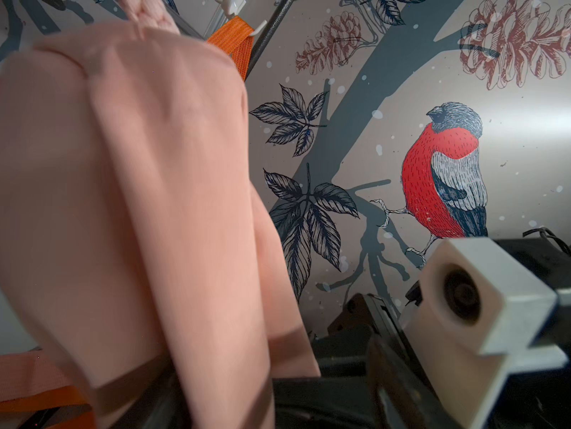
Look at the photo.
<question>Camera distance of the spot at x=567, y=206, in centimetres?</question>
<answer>Close to 51.7 centimetres.</answer>
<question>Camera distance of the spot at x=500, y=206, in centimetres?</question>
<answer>Close to 54.5 centimetres.</answer>
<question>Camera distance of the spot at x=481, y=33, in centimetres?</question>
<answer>Close to 49.0 centimetres.</answer>
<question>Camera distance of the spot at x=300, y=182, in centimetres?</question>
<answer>Close to 65.4 centimetres.</answer>
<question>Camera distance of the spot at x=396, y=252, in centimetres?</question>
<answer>Close to 61.4 centimetres.</answer>
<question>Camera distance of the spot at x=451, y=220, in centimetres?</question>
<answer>Close to 57.2 centimetres.</answer>
